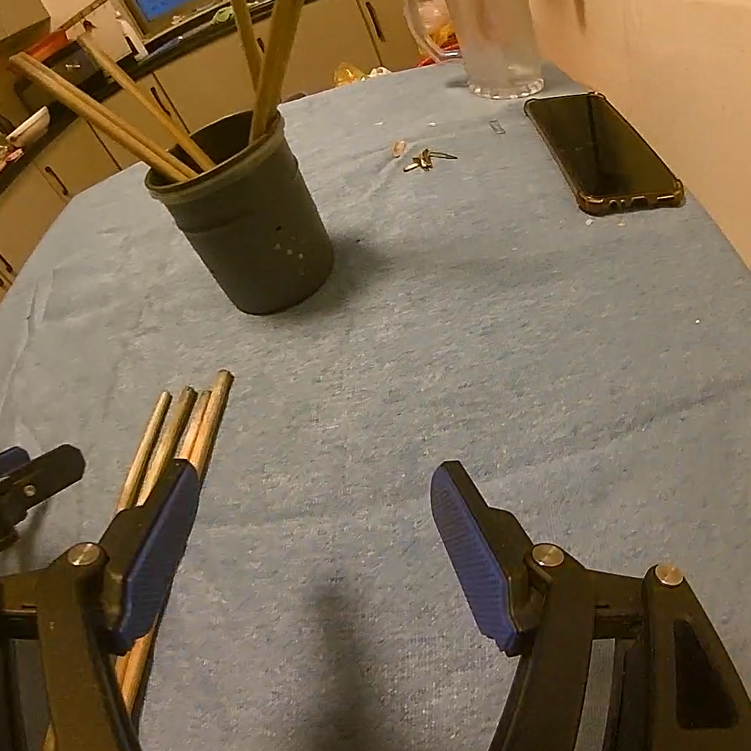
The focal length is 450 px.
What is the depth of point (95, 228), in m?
0.475
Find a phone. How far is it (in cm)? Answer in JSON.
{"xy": [611, 170], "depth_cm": 22.6}
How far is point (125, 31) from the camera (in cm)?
133.8
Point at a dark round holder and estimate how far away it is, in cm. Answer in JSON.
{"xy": [250, 218], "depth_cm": 21.5}
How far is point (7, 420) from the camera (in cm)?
30.9
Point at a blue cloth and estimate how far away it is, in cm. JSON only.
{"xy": [611, 375], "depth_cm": 16.4}
